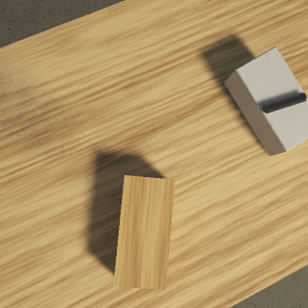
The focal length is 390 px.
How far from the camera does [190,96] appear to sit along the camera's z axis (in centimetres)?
30.7

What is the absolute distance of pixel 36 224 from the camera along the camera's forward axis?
0.943 feet

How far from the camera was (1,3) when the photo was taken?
30.5 cm

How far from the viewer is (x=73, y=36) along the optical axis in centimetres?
30.6

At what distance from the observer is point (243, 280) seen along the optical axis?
293 millimetres

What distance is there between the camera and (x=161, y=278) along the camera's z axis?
25.7 cm

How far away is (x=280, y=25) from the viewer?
319 millimetres

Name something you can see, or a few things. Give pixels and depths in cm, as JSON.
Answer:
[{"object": "block", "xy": [144, 233], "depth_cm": 25.9}, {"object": "box", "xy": [267, 89], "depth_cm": 27.6}]
